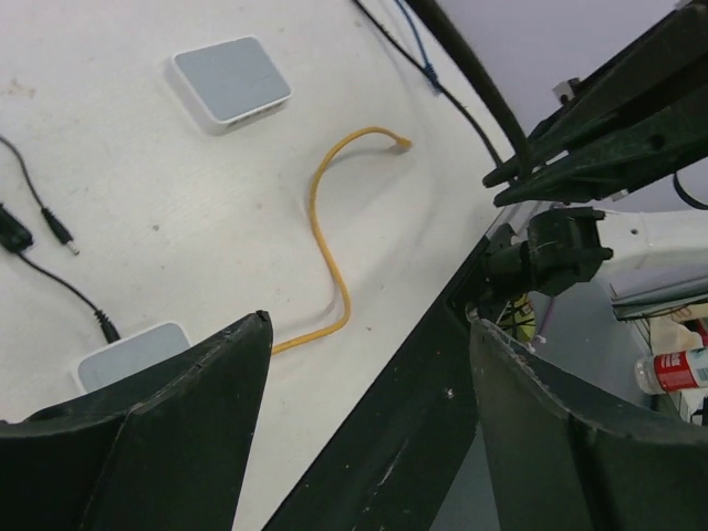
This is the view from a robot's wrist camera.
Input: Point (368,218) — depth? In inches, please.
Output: ~20.3 inches
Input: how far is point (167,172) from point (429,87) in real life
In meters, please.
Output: ~0.414 meters
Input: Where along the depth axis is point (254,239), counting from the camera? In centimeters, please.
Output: ~42.3 centimeters
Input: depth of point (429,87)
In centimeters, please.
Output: ~66.9 centimeters
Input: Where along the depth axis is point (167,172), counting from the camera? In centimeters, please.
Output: ~39.3 centimeters
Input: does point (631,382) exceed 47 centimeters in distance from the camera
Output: yes
